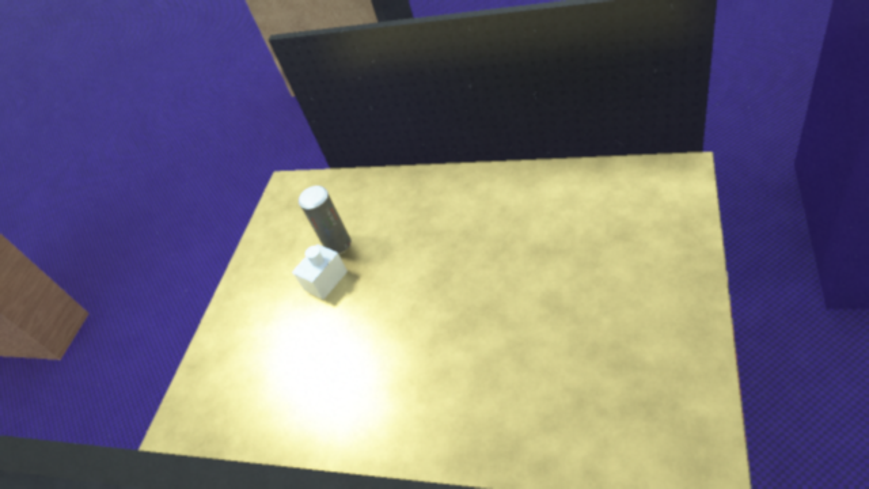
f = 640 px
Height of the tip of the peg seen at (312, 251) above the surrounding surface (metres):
0.03
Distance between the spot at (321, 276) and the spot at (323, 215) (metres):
0.11
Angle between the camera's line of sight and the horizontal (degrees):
47
